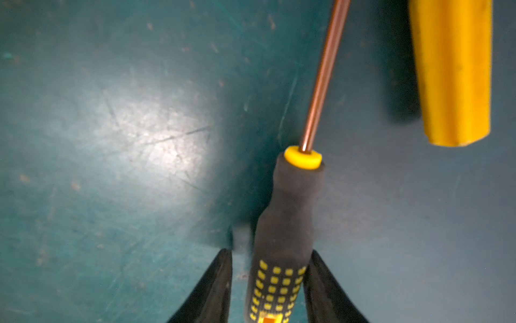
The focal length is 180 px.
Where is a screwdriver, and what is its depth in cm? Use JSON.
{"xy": [283, 237], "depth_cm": 7.5}
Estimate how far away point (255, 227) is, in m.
0.099
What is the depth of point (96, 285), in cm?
10.7
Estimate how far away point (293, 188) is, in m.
0.073
